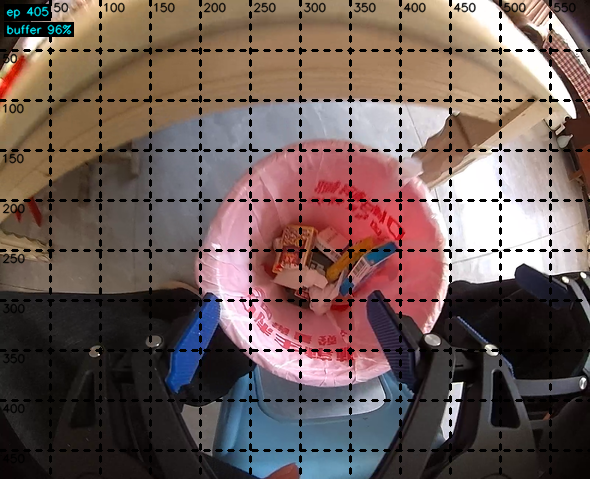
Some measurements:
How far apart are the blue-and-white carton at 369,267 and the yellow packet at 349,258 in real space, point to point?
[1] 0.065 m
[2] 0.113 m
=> [1]
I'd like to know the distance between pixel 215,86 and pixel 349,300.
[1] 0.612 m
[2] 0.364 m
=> [2]
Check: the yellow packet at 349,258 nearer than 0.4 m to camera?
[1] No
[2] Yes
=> [2]
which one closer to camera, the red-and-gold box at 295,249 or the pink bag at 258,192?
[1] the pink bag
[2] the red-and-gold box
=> [1]
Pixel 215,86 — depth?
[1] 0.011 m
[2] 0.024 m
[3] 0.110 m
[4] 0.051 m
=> [3]
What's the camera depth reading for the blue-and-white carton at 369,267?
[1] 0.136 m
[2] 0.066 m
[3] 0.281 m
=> [3]
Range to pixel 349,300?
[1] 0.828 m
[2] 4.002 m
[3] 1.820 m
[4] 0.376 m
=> [4]
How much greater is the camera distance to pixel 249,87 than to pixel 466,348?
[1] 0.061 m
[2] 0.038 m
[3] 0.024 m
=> [2]
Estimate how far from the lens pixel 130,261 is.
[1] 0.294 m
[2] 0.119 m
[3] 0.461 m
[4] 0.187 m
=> [3]
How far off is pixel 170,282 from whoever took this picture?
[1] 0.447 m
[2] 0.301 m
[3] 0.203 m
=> [1]
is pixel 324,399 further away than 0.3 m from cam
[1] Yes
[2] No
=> [1]
